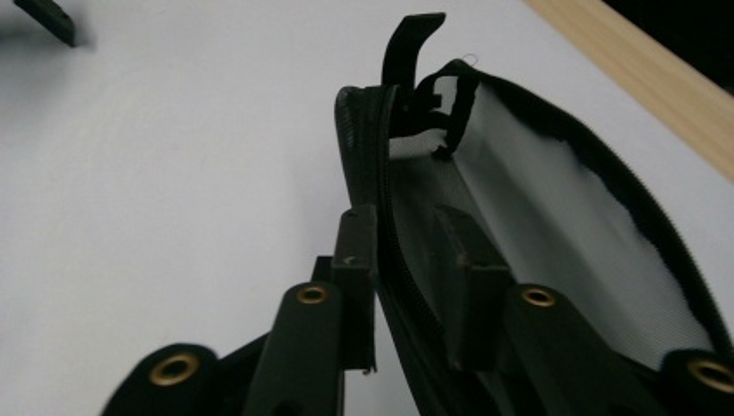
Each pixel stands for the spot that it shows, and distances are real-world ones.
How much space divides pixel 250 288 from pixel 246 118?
0.378 feet

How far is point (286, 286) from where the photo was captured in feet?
0.586

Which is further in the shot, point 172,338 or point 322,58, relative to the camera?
point 322,58

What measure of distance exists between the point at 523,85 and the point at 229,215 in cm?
20.8

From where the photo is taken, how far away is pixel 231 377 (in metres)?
0.062

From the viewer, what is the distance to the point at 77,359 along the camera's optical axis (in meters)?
0.161

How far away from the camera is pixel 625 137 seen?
0.755ft

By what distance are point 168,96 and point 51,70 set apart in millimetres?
97

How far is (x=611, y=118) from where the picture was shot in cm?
23.9

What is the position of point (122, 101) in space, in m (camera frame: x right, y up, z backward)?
(-0.163, 0.072, -0.249)

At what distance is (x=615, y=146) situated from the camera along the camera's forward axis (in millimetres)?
226

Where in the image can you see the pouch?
[554, 226]

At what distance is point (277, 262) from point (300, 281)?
0.051 ft

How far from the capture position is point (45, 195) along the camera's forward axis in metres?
0.208

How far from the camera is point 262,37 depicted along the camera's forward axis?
28.6 cm

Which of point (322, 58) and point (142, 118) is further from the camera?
point (322, 58)

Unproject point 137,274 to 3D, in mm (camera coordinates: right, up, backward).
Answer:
(-111, -32, -182)
